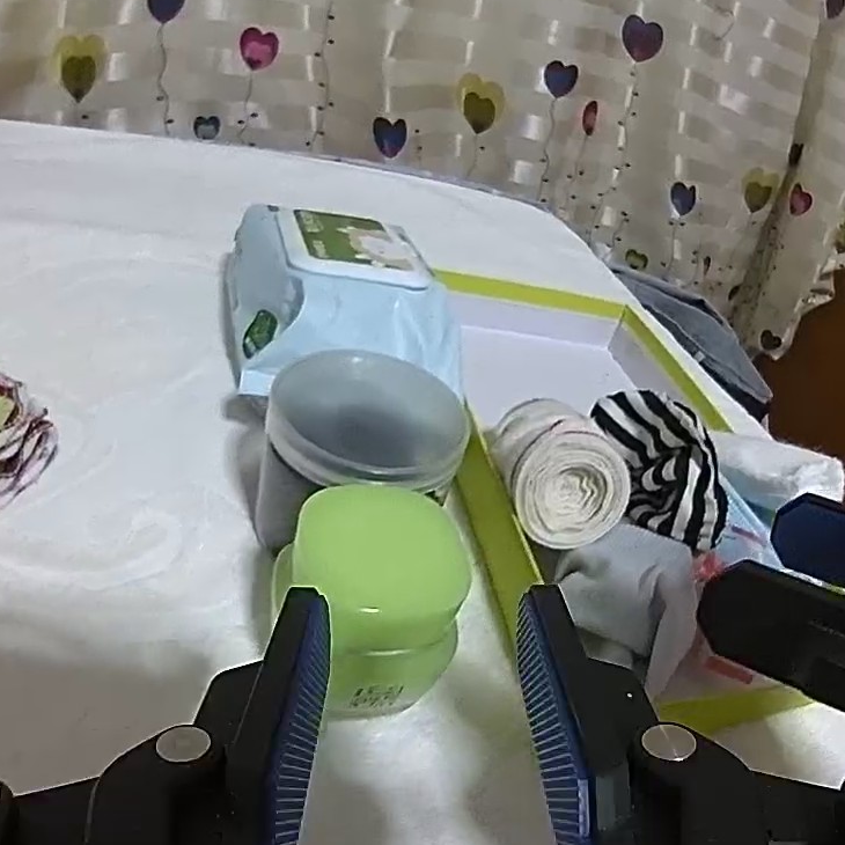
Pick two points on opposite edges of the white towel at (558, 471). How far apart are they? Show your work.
True size ~ 4.2 cm
Endpoints: (510, 491), (618, 447)
Apparent size = sqrt((618 - 510)**2 + (491 - 447)**2) = 117 px
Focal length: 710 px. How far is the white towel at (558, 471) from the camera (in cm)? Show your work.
Distance from the camera = focal length * true size / apparent size = 710 * 4.2 / 117 = 25.5 cm
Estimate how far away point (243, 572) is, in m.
0.245
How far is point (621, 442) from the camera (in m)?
0.273
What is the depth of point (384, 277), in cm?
30.3
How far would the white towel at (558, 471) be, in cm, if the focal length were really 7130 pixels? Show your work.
Distance from the camera = focal length * true size / apparent size = 7130 * 4.2 / 117 = 255.9 cm
